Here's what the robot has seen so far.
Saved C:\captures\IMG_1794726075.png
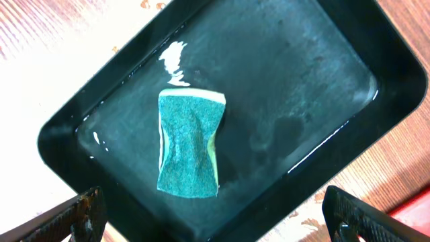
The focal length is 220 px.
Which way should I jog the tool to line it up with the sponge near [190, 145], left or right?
left
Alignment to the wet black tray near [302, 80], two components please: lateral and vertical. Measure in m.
0.083 m right; 0.017 m up
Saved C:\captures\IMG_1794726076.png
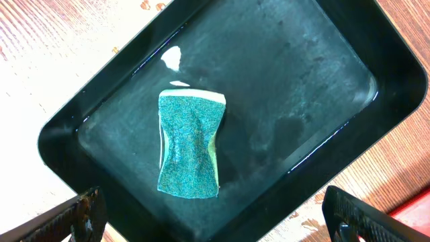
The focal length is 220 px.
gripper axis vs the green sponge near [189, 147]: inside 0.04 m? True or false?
true
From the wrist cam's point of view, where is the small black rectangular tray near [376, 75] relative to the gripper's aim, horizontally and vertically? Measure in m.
0.153 m right; 0.022 m up
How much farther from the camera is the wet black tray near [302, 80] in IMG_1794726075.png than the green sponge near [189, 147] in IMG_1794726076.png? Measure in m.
0.035 m
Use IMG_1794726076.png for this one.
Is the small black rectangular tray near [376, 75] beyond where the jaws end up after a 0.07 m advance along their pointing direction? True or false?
true
